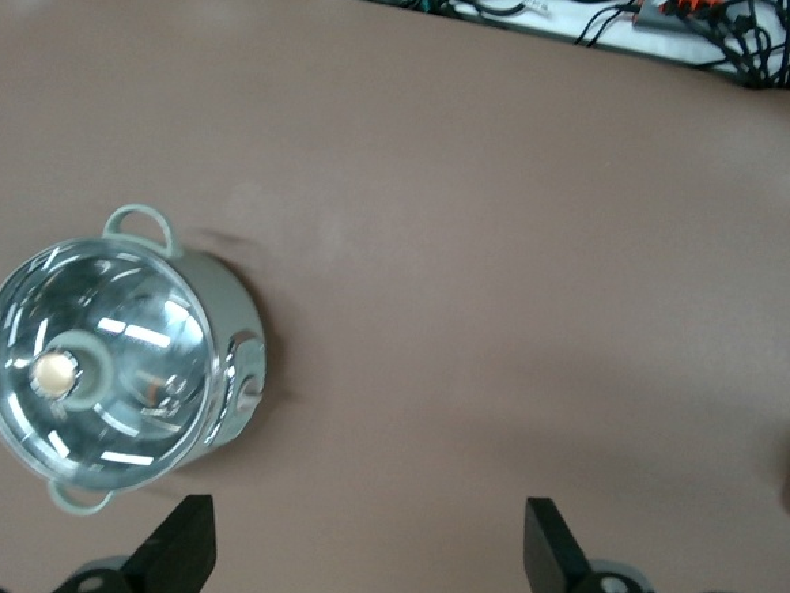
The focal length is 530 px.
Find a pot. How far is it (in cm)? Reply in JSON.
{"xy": [151, 362], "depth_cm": 58.2}
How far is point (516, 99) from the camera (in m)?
0.573
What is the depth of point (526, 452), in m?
0.589
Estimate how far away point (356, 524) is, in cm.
61.4
